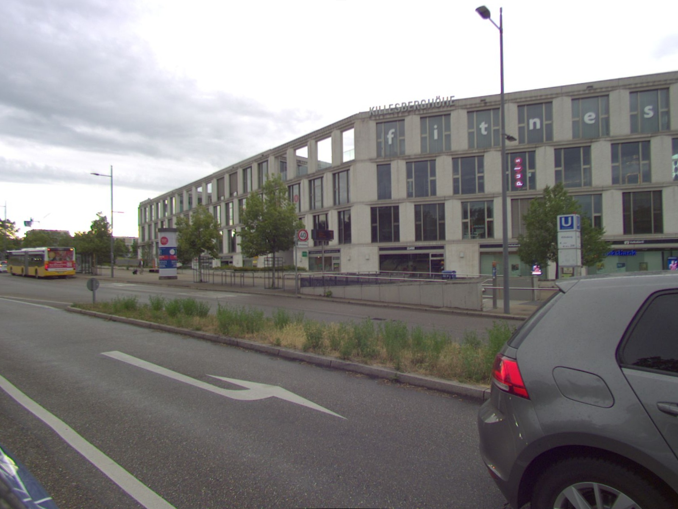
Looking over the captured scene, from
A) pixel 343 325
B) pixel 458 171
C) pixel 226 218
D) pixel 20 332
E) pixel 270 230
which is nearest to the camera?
pixel 20 332

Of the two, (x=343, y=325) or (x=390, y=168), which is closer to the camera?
(x=343, y=325)

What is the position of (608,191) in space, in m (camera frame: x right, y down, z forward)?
(21.92, -4.97, 34.07)

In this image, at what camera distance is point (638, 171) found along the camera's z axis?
33.8 m

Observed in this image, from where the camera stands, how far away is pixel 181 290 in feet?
90.0

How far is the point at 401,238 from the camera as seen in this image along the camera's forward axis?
39314 millimetres

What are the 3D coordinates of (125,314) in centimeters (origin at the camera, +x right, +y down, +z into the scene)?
(-582, 157, 1160)

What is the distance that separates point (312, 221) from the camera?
46.5 metres

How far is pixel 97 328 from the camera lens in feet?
32.5

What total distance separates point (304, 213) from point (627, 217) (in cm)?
3031

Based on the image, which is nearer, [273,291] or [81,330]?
[81,330]

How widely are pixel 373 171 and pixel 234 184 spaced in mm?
27884

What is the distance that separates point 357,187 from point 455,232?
10.1 m

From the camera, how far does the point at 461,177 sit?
38107 millimetres

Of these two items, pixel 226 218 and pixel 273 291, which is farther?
pixel 226 218

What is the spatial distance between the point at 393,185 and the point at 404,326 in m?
29.4

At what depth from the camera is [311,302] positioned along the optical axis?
19.1 metres

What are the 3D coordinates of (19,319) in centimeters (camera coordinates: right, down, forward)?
(-864, 170, 1155)

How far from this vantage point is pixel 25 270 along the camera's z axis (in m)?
45.8

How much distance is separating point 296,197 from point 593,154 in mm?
29731

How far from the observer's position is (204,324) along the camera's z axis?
31.0 feet

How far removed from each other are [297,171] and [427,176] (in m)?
20.0

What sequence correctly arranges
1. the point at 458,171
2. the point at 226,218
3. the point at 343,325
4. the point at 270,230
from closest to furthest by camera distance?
the point at 343,325 < the point at 270,230 < the point at 458,171 < the point at 226,218
